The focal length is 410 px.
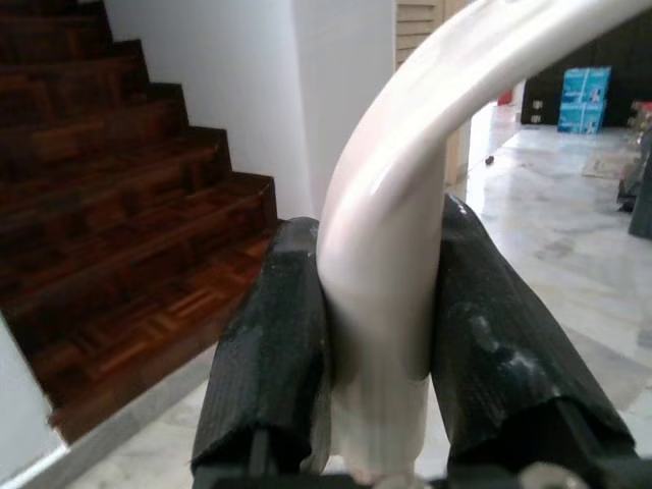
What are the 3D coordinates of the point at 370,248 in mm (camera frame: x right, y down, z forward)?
(7, 2, 60)

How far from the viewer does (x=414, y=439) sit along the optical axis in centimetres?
9.2

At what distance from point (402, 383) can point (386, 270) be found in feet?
0.09

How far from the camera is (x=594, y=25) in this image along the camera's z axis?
0.08 m

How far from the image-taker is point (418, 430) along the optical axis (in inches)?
3.62

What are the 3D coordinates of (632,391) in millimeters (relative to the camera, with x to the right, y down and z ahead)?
(722, 364, 965)

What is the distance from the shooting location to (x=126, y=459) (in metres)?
0.93

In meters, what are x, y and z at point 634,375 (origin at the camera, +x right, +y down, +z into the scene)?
(0.757, 0.339, 1.005)

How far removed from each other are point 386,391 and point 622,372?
1228mm

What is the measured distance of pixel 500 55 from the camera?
8.4cm

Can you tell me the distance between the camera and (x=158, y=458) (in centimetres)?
92.1

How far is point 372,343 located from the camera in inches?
2.73

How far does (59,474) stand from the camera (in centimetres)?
87.0

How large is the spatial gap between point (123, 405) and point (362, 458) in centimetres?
103.1

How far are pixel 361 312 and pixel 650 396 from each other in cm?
121.2

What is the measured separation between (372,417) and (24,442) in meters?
1.03

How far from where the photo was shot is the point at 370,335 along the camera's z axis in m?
0.07
